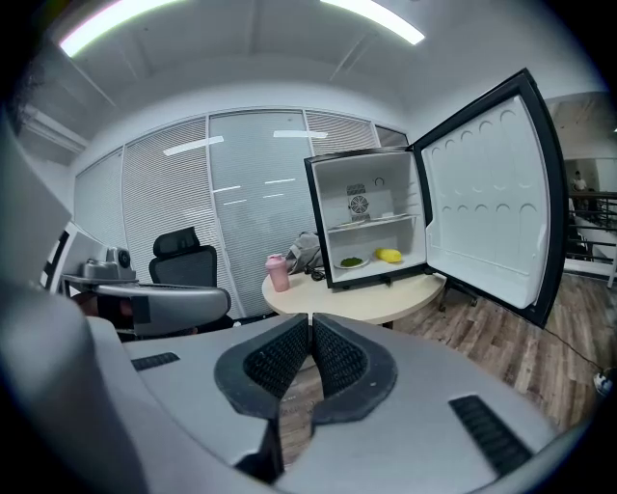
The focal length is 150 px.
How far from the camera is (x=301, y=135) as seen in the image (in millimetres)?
1456

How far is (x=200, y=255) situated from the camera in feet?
2.700

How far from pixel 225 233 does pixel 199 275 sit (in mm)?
558

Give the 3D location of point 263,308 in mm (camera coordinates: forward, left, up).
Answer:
(1432, 490, -687)

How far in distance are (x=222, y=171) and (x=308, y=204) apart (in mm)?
947

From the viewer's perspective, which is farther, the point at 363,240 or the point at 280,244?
the point at 280,244

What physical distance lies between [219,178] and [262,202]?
1.617ft

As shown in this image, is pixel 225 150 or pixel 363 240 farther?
pixel 225 150

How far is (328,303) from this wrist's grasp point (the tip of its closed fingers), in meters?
0.392

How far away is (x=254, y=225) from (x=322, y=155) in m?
1.089

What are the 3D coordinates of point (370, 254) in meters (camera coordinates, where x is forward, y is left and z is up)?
(0.675, -0.296, -0.052)

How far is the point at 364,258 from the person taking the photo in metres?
0.622

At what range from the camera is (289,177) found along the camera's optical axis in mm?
1440

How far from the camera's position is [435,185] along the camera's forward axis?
351mm

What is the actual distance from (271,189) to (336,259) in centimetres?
106.5

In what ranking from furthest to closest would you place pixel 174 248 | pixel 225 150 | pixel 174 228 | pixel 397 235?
pixel 225 150 > pixel 174 228 > pixel 174 248 > pixel 397 235

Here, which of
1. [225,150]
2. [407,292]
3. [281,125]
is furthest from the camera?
[281,125]

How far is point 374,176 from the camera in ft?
2.033

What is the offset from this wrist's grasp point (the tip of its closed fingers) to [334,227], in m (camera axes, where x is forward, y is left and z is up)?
(0.428, -0.097, 0.114)

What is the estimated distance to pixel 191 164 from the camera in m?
1.102

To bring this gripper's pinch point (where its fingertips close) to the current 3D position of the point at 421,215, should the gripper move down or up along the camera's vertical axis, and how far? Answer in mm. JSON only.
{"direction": "up", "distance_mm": 154}

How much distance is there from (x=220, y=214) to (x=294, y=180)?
820 mm

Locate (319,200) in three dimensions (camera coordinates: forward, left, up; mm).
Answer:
(467, -32, 143)

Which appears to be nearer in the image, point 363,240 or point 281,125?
point 363,240

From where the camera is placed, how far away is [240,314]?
1355 mm

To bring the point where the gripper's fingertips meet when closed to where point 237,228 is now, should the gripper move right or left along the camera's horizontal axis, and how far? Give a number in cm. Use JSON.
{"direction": "left", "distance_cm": 68.4}

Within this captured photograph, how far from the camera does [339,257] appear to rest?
0.697m
